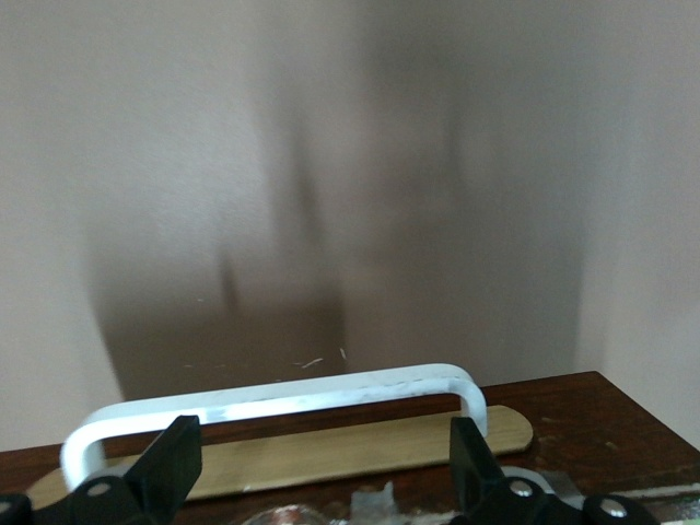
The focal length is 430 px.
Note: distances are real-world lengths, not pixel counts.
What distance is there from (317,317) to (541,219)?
7.06 inches

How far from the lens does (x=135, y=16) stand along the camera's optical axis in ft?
0.802

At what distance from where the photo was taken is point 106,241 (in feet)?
0.930

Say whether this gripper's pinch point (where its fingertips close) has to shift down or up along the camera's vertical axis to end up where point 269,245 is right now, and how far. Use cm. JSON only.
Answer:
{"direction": "up", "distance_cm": 7.7}

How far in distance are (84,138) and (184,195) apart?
67mm

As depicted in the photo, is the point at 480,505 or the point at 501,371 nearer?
the point at 480,505

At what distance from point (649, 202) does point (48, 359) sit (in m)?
0.455

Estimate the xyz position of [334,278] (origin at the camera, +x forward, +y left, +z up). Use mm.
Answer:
(308, 14, -8)

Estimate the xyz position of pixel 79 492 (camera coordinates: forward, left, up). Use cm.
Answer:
(10.4, 6.8, -5.6)

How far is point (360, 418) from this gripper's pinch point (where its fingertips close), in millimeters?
40

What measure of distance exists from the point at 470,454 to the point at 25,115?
0.306 meters

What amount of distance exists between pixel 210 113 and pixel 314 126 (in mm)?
65

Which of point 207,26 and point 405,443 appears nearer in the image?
point 405,443

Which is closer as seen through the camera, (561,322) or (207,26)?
(207,26)

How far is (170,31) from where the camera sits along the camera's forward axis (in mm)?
248

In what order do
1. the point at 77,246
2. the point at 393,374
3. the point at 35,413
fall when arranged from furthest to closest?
the point at 35,413 → the point at 77,246 → the point at 393,374

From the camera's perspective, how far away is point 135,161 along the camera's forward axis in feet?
0.883

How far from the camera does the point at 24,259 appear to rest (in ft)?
0.925

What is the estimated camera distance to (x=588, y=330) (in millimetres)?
341

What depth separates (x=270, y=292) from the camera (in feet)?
1.006

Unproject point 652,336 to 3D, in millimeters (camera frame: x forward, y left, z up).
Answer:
(348, -248, -57)

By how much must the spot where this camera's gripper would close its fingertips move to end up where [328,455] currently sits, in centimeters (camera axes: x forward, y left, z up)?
(1.6, 0.0, -1.8)

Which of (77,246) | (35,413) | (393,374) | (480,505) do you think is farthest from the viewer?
(35,413)

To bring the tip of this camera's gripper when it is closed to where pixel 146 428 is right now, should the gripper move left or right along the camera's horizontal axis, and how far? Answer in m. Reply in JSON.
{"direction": "left", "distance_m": 0.070}

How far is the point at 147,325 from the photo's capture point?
1.001ft

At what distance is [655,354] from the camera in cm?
35.4

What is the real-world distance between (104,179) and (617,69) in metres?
0.344
